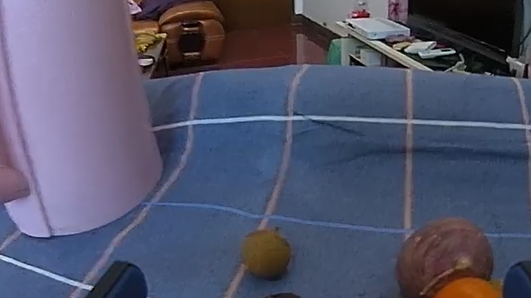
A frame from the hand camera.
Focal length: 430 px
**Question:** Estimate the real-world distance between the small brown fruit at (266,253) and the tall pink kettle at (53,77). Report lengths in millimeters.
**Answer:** 165

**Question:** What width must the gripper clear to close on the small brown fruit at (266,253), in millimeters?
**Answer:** 27

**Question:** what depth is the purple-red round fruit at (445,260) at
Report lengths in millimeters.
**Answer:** 182

